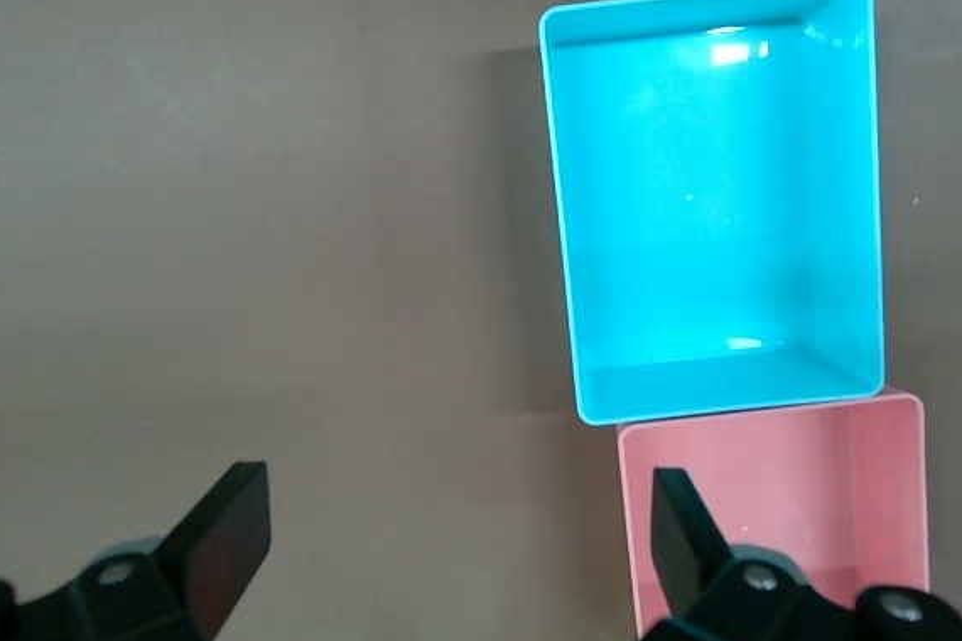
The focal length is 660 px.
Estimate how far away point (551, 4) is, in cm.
56.6
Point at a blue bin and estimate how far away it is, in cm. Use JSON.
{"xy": [713, 113], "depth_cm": 57.7}
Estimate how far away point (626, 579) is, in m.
0.64
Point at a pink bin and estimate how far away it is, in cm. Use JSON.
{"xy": [817, 484], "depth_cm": 62.2}
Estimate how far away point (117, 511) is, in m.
0.64
